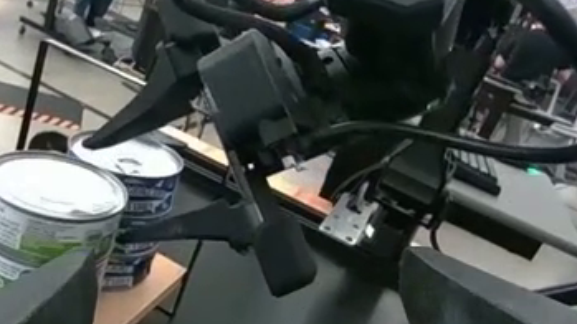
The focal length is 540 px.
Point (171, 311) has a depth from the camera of 46.4 cm.
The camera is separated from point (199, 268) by 54.4 cm.
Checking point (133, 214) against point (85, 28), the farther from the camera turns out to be point (85, 28).
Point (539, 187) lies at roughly 125.8 cm from the camera.
